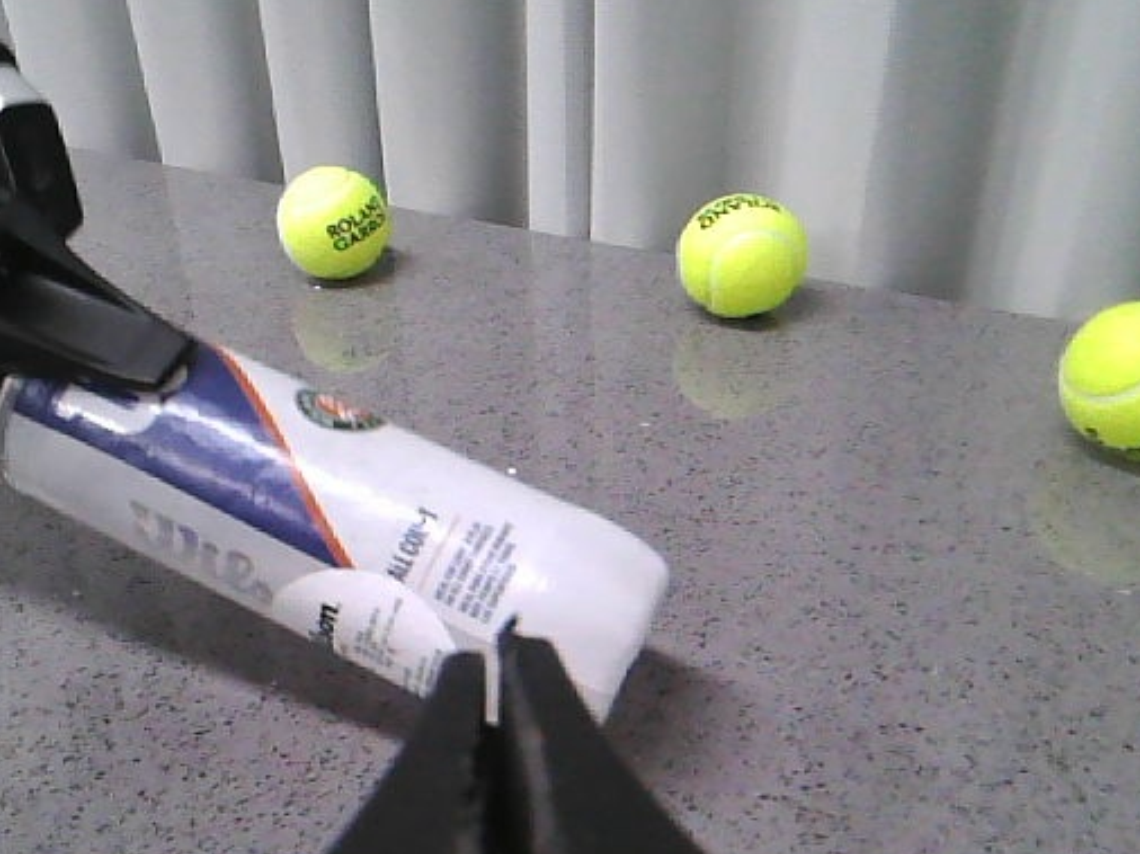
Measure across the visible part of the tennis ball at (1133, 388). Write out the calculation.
True size ~ 6.7 cm
Edge pixels: (1133, 303), (1133, 458)
Size in pixels = 458 - 303 = 155 px
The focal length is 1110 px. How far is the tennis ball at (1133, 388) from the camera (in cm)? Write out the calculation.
Depth = focal length * true size / size in pixels = 1110 * 6.7 / 155 = 48.0 cm
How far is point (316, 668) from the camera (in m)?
0.40
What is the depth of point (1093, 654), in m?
0.39
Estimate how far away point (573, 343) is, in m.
0.61
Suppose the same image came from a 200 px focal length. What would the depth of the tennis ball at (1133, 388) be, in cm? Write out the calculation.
Depth = focal length * true size / size in pixels = 200 * 6.7 / 155 = 8.6 cm
